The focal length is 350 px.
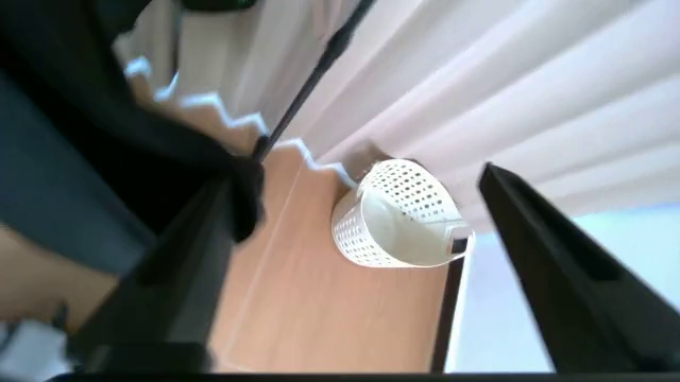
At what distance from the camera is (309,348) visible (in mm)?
1254

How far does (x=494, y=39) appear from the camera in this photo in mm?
727

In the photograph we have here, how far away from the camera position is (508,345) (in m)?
1.20

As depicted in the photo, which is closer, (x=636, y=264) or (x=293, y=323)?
(x=636, y=264)

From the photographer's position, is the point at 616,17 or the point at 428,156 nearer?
the point at 616,17

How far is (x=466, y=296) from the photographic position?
4.781 feet

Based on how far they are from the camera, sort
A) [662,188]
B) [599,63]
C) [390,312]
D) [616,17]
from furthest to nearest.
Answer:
[390,312]
[662,188]
[599,63]
[616,17]

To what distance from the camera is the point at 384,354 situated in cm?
137.8

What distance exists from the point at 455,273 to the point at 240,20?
1321 mm

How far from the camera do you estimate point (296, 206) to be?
1.38 metres

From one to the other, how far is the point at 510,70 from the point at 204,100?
104.9 cm

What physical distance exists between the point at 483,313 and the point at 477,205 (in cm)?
42.4

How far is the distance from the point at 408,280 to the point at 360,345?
35.2cm

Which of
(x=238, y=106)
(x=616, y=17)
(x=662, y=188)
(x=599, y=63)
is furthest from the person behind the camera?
(x=238, y=106)

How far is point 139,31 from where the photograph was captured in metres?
1.04

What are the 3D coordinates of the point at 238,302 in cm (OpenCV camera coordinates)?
(-34.6, 38.3, 118.6)

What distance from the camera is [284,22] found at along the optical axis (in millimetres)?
873

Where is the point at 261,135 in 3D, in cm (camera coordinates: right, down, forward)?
(-30.8, -22.4, 138.2)

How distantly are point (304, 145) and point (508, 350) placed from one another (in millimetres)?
1064

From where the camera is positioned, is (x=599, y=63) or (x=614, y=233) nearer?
(x=599, y=63)

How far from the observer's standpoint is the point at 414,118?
1064 millimetres

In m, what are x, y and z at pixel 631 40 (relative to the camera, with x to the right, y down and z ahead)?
(0.553, -0.286, 0.651)

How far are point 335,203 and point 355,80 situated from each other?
1.885 ft
